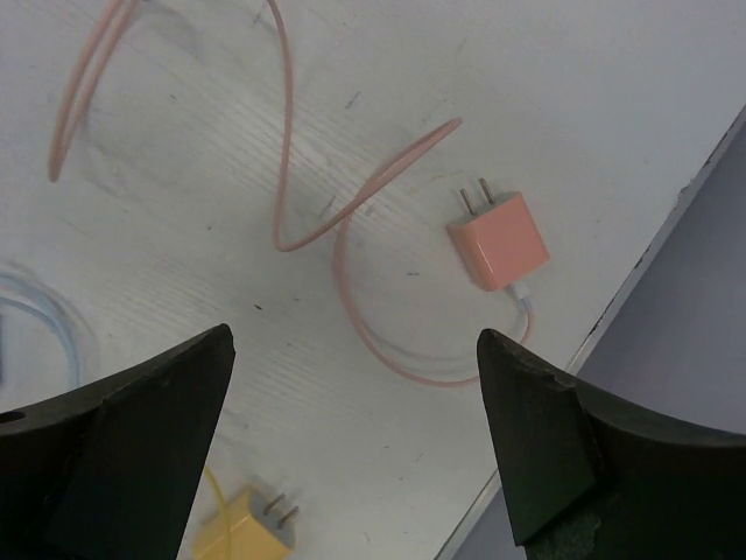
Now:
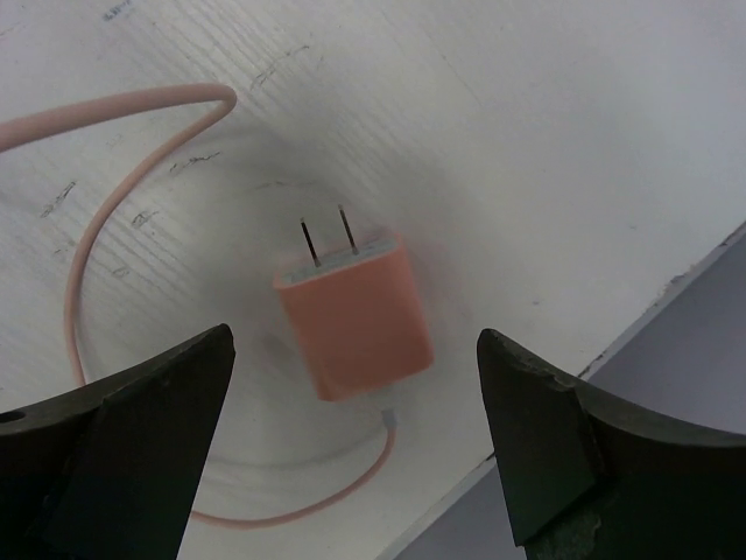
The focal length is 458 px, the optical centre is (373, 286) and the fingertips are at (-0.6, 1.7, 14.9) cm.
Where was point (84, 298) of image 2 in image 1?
[343, 263]
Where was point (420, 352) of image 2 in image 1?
[540, 254]
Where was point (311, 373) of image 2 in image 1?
[478, 276]
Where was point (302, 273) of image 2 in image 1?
[464, 221]
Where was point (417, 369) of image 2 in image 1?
[541, 263]
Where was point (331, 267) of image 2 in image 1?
[481, 214]
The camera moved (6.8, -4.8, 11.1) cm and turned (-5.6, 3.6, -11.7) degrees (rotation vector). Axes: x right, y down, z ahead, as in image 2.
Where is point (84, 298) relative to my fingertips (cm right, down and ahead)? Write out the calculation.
Same point in image 1: (343, 263)
Lens distortion: small
With the camera's turn undone = (343, 263) rotated by (5.6, -3.6, 11.7) degrees = (324, 209)
Disparity in x = 324 - 84 = 240 px
Pixels from centre = 324 - 373 = -49 px
Depth = (focal length × move right - pixels from centre × move ahead) / disparity = (458 × 6.8 - (-49) × 11.1) / 240 = (3114.4 - (-543.9)) / 240 = 3658.3 / 240 = 15.2 cm
Right of the camera = (x - centre x) × depth / focal length = (84 - 373) × 15.2 / 458 = -9.6 cm
Down from the camera = (y - centre y) × depth / focal length = (298 - 286) × 15.2 / 458 = 0.4 cm
From the fingertips = (right, down, depth) - fingertips = (-9.6, 0.4, 15.2) - (-0.6, 1.7, 14.9) = (-9.0, -1.3, 0.3) cm
Would closing now pinch that exact spot? no
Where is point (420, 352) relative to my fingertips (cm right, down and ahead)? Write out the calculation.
Same point in image 1: (540, 254)
Lens distortion: small
With the camera's turn undone = (540, 254) rotated by (5.6, -3.6, 11.7) degrees = (517, 241)
Disparity in y = 241 - 352 = -111 px
Pixels from centre = 241 - 286 = -45 px
Depth = (focal length × move down - pixels from centre × move ahead) / disparity = (458 × (-4.8) - (-45) × 11.1) / (-111) = (-2198.4 - (-499.5)) / (-111) = -1698.9 / (-111) = 15.3 cm
Right of the camera = (x - centre x) × depth / focal length = (420 - 373) × 15.3 / 458 = 1.6 cm
Down from the camera = (y - centre y) × depth / focal length = (352 - 286) × 15.3 / 458 = 2.2 cm
From the fingertips = (right, down, depth) - fingertips = (1.6, 2.2, 15.3) - (-0.6, 1.7, 14.9) = (2.2, 0.5, 0.4) cm
Would closing now pinch that exact spot? maybe
